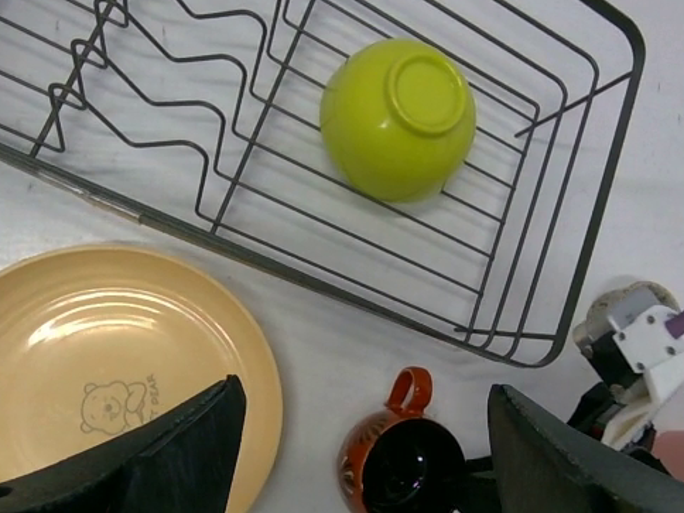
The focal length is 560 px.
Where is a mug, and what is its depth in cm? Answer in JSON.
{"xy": [399, 457], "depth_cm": 37.2}
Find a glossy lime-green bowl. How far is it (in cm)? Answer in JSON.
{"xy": [396, 108], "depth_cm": 33.6}
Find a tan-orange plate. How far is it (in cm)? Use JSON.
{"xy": [85, 341], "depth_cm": 33.6}
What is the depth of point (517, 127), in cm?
46.3
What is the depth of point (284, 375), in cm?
38.2
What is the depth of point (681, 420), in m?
0.50
